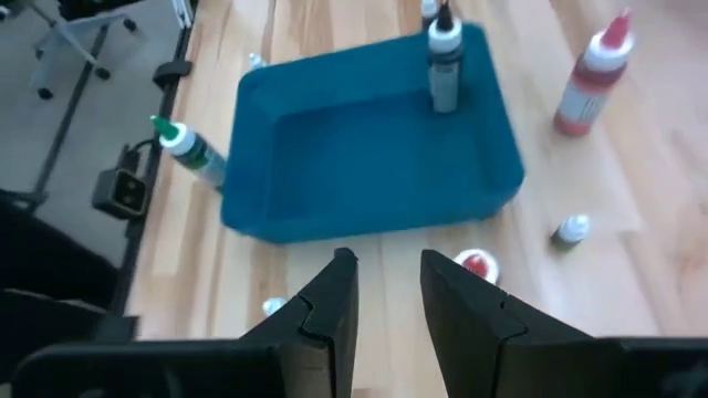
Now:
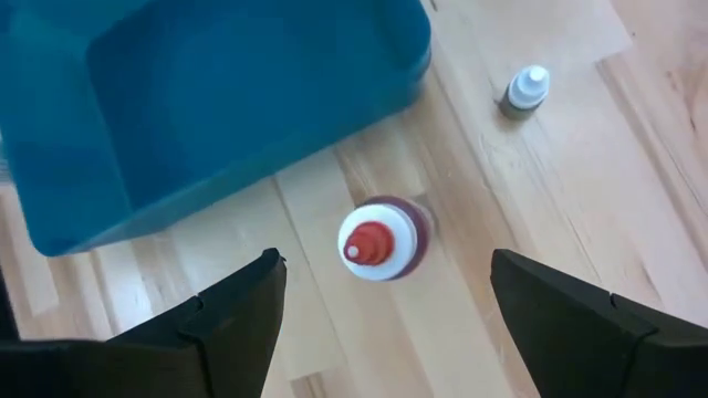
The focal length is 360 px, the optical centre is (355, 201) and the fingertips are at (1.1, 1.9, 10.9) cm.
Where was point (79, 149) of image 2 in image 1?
[254, 173]
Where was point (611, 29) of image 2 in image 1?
[631, 214]
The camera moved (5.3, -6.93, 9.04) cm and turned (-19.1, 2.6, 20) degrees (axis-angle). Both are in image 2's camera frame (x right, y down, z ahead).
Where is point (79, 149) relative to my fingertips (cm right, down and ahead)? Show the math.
Same point in image 1: (254, 173)
Lens distortion: small
With the camera's turn undone = (254, 173) rotated by (19.1, -2.6, -20) degrees = (203, 90)
Shift in x = 203 − 79 = 124 px
Pixels from centre = 203 − 355 = -152 px
Depth = (focal length × move right − pixels from centre × move ahead) ÷ shift = (360 × 5.3 − (-152) × 9.04) ÷ 124 = (1908 − (-1374.08)) ÷ 124 = 3282.08 ÷ 124 = 26.5 cm
Right of the camera ≈ -20.7 cm
Down from the camera ≈ -3.9 cm
From the fingertips = (right, down, depth) − fingertips = (-20.7, -3.9, 26.5) − (1.1, 1.9, 10.9) = (-21.8, -5.8, 15.6) cm
Between the fingers? no
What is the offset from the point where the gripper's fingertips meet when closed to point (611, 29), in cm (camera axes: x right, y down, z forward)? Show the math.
Same point in image 1: (631, 214)
Lens distortion: small, but there's too little parallax to triangulate reliably
Depth by eye ≈ 19.3 cm
Right of the camera ≈ 13.9 cm
Down from the camera ≈ -9.4 cm
From the fingertips = (right, down, depth) − fingertips = (13.9, -9.4, 19.3) − (1.1, 1.9, 10.9) = (12.8, -11.3, 8.4) cm
Between the fingers? no
